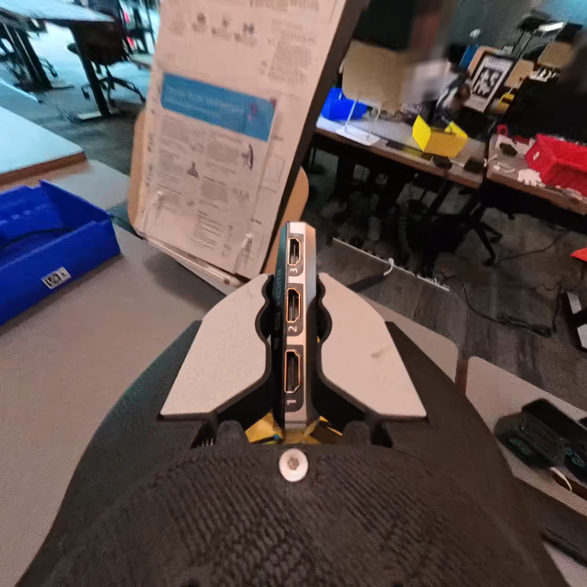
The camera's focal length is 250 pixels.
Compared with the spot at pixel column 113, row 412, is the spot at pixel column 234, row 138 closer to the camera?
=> No.
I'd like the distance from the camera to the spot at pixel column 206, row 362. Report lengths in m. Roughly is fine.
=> 0.08 meters.
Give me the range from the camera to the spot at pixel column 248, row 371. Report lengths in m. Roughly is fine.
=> 0.07 meters.
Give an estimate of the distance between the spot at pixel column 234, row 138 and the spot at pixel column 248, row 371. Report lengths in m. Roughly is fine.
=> 0.41 meters.
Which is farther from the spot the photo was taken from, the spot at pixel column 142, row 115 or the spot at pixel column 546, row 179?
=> The spot at pixel column 546, row 179.
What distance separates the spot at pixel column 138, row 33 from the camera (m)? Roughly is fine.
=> 3.88 meters.
